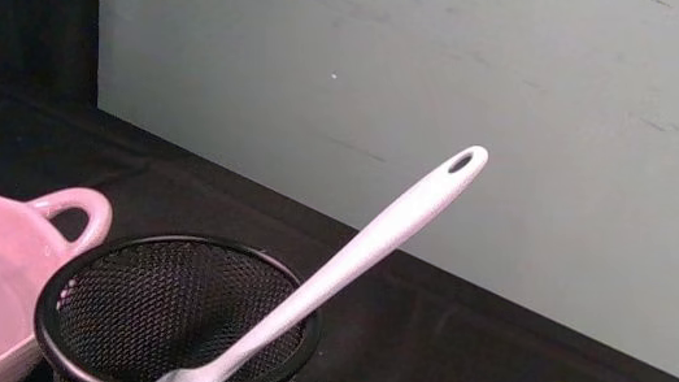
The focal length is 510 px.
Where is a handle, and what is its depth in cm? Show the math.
Pixel: (440, 187)
Edge pixels: (207, 375), (486, 152)
Apparent span = sqrt((486 - 207)^2 + (375 - 152)^2) = 357 px
True span ≈ 13.5 cm
Depth = focal length * true span / apparent span = 510 * 13.5 / 357 = 19.3 cm
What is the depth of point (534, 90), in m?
0.66
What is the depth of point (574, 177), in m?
0.69
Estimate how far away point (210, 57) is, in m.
0.78
